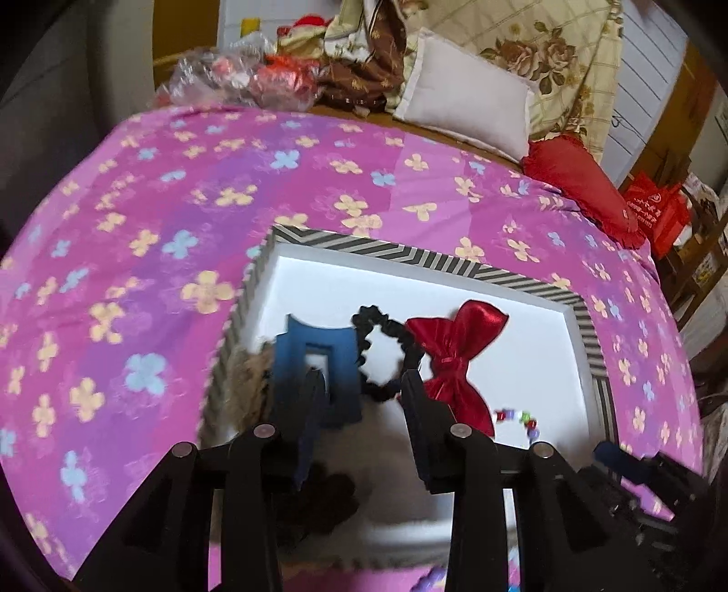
Relative to the camera, the black scrunchie at pixel (382, 350) sits at a depth of 0.21 m.
The estimated depth of the surface at (371, 114) from the camera is 0.61 m.
Measured from the camera, the surface at (438, 405) is 0.09 m away.
